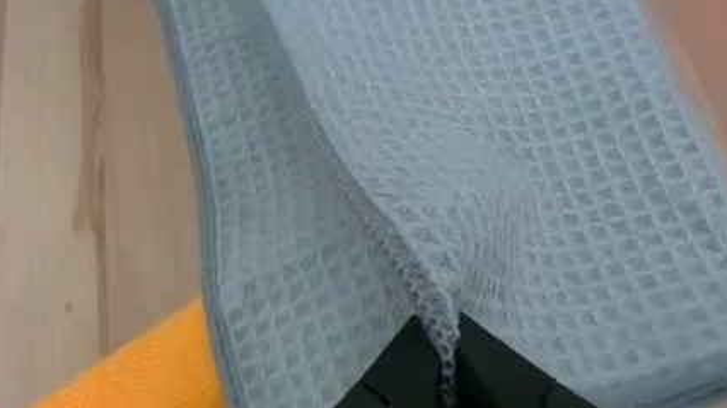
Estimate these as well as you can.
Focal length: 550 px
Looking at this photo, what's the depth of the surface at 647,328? The camera is 14.7 centimetres from the surface at 647,328.
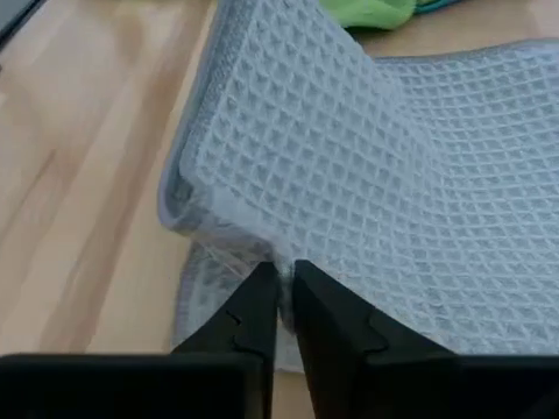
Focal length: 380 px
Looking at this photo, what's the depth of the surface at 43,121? The camera is 24.5 centimetres from the surface at 43,121.
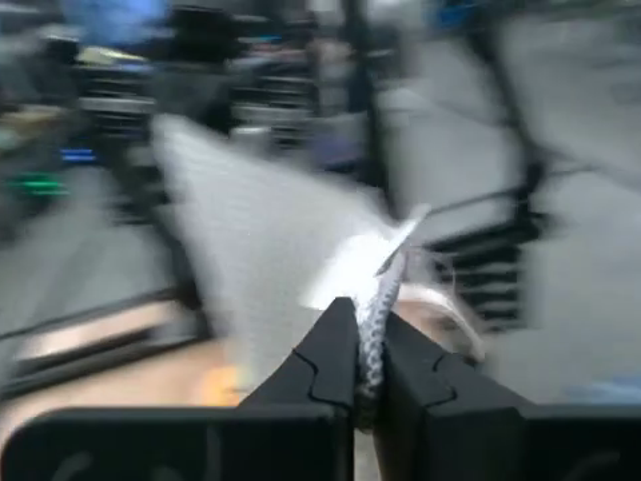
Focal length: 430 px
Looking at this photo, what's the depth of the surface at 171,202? The camera is 67.8 centimetres from the surface at 171,202.
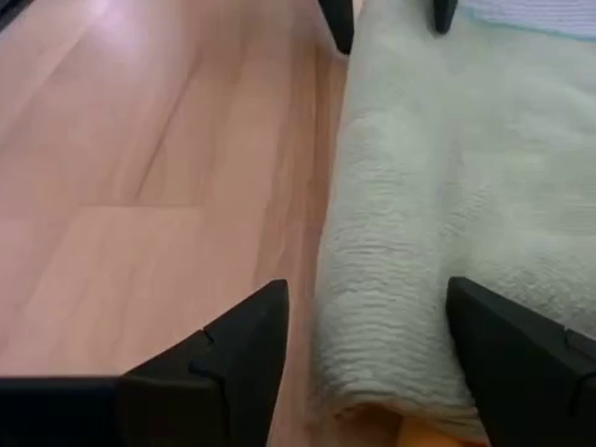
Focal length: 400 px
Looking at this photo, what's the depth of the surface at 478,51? The camera is 20.2 centimetres from the surface at 478,51.
